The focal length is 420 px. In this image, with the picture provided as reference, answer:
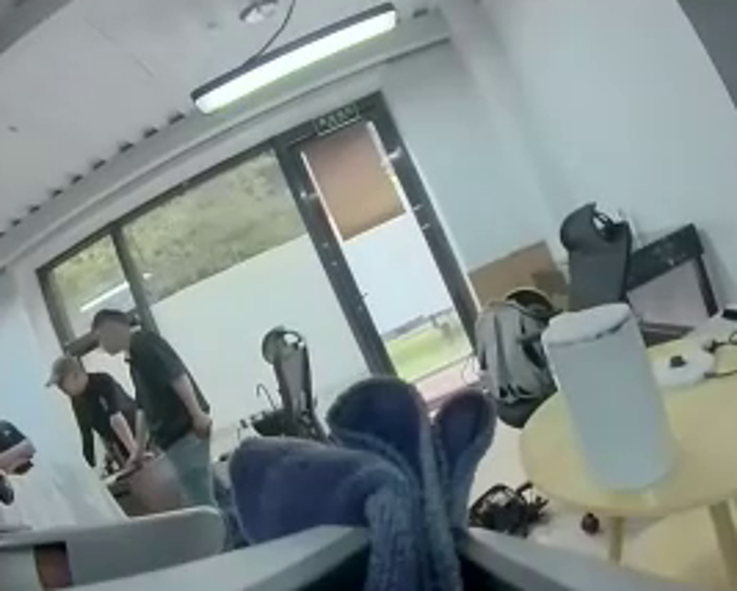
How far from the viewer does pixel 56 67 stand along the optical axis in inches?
72.25

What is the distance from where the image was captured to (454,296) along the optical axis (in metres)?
3.180

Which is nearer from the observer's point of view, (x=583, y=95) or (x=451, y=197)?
(x=583, y=95)

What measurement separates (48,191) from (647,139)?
4019 millimetres

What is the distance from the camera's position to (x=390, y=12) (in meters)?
1.967

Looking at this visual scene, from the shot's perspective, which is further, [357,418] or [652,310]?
[652,310]

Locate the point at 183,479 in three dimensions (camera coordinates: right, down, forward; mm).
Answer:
(-968, 934, 1961)

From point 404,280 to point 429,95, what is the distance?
4.700 ft

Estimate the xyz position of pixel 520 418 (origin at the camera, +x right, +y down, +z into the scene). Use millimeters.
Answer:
(542, 445, 1388)

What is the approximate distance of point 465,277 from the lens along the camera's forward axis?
9.839ft

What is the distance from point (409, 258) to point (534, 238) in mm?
962

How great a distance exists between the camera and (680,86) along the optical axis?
122.1cm

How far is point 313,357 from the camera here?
3286 millimetres

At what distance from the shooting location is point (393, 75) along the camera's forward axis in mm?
2956

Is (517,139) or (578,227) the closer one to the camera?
(578,227)

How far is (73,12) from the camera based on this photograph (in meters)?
1.558

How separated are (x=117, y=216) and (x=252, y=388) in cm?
187.6

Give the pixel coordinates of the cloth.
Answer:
(382, 531)
